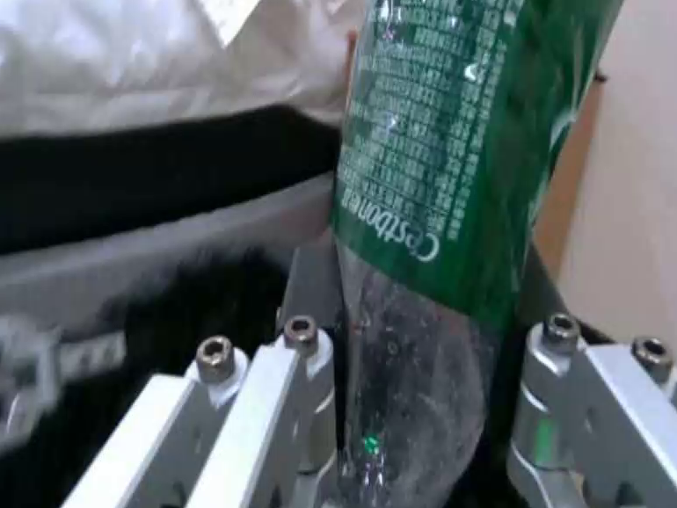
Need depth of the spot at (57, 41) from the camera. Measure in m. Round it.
~0.55m
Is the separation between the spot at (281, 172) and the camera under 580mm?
No
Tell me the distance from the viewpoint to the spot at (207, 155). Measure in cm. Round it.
~76cm
